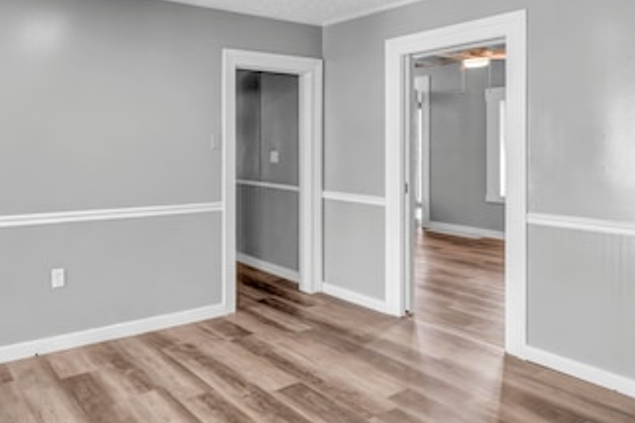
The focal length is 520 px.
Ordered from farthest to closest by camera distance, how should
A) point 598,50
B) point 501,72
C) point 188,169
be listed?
point 501,72
point 188,169
point 598,50

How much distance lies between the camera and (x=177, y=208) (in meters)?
3.77

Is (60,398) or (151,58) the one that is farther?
(151,58)

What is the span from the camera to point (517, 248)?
352 centimetres

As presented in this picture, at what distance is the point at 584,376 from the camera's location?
10.9 feet

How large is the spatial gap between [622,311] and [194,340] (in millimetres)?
2527

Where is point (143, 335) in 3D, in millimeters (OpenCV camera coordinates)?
(-1270, 883, 3600)

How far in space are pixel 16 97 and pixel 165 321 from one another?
1.89 meters

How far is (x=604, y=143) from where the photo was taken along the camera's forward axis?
3153mm

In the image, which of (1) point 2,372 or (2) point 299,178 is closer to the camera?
(1) point 2,372

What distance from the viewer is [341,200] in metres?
4.59

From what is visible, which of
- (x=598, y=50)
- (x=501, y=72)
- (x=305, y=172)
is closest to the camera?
(x=598, y=50)

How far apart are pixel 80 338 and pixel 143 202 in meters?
1.02

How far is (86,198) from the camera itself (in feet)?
10.8

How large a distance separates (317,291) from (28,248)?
2567 millimetres

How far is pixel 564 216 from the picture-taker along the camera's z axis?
332 cm

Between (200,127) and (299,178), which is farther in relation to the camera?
(299,178)

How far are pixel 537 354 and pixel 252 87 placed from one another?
3.61 meters

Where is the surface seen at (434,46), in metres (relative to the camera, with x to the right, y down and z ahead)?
(0.79, -1.19, 3.82)

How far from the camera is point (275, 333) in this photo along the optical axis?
3.81 metres

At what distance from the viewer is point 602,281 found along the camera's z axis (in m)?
3.21

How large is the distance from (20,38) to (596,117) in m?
3.42

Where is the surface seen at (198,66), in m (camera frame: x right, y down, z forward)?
(-0.93, -1.12, 3.80)
